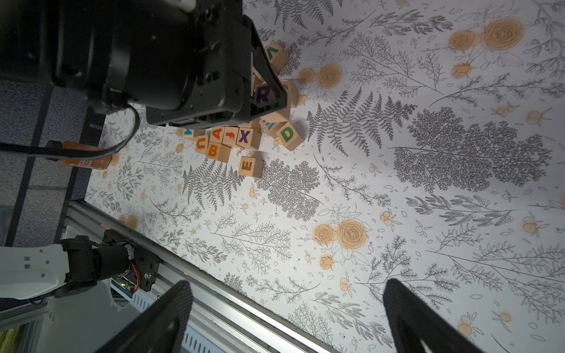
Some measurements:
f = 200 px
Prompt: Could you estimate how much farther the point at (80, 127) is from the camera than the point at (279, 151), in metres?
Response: 0.197 m

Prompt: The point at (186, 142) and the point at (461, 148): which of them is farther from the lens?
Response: the point at (186, 142)

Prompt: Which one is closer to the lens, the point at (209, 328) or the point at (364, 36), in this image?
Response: the point at (364, 36)

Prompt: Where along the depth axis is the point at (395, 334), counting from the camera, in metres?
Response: 0.087 m

